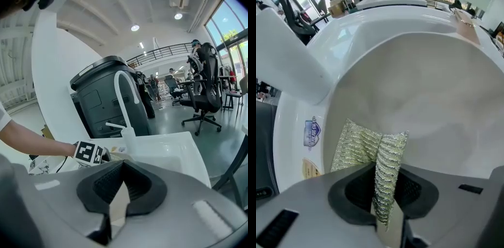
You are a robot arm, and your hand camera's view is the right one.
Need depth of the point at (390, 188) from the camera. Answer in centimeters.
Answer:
7.4 cm from the camera.
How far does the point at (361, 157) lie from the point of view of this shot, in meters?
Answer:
The depth is 0.105 m.
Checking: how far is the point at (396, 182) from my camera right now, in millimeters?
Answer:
Around 76 mm.
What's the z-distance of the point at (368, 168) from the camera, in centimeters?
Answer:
I'd estimate 8.5 cm.
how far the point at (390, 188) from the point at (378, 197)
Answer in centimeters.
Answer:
Approximately 2.1 cm.
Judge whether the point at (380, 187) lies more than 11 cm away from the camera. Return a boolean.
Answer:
False
